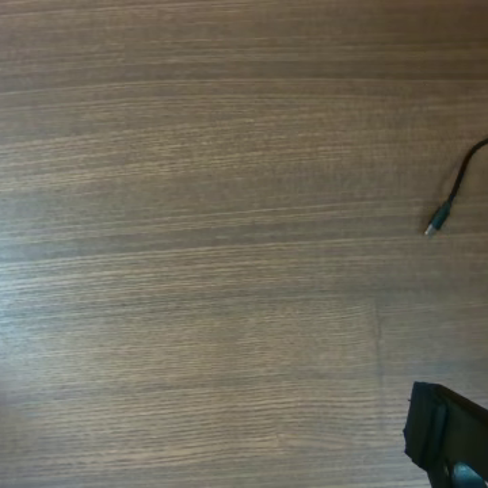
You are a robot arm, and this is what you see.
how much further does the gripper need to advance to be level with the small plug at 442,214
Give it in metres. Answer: 0.230
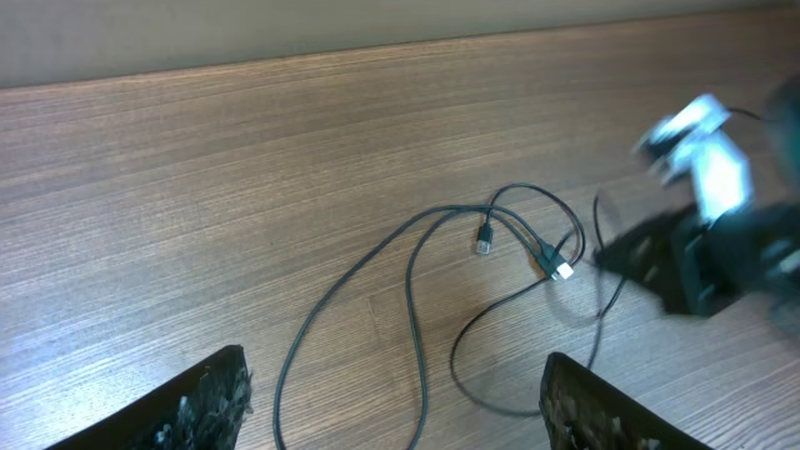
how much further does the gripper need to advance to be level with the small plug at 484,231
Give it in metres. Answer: 0.317
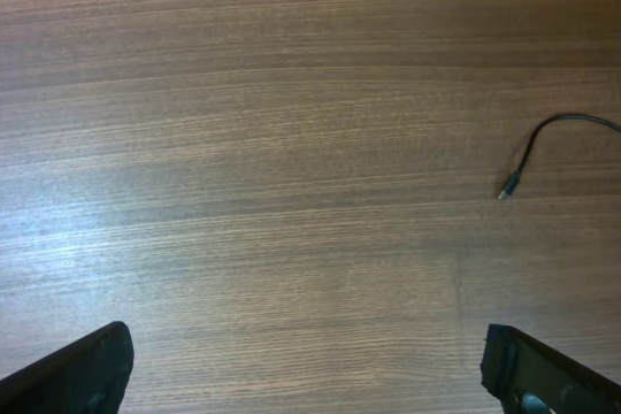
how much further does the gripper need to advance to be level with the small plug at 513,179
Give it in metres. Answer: 0.231
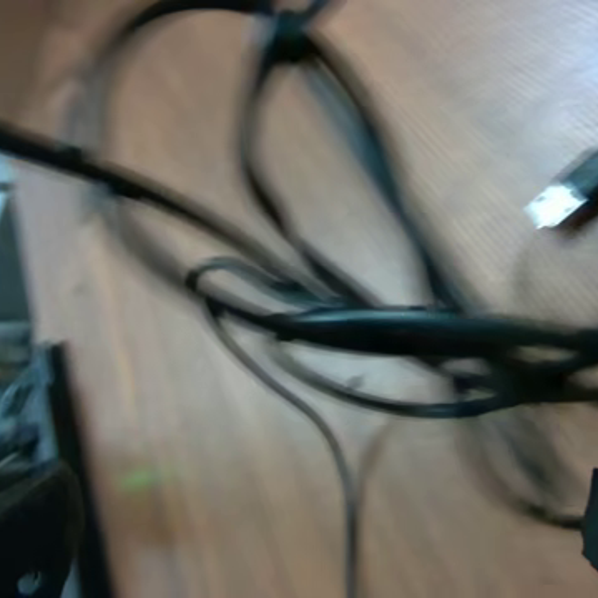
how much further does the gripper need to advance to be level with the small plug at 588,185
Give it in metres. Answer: 0.104
